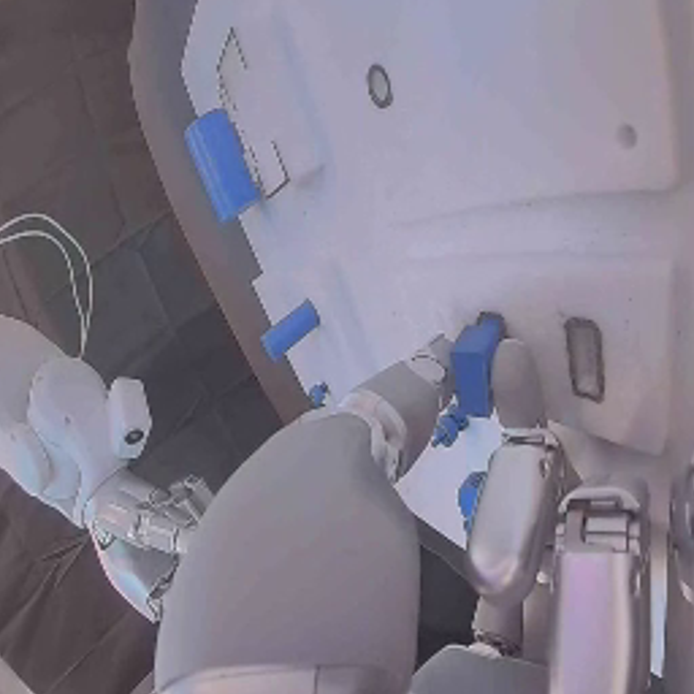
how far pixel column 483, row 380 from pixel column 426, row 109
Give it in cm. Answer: Around 7.2cm.
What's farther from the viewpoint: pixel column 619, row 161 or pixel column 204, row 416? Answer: Pixel column 204, row 416 is the farther one.
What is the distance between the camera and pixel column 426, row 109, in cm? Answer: Roughly 10.9cm from the viewpoint.
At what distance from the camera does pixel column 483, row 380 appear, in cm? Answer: It's about 10.9cm away.
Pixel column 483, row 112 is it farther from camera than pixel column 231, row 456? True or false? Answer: false
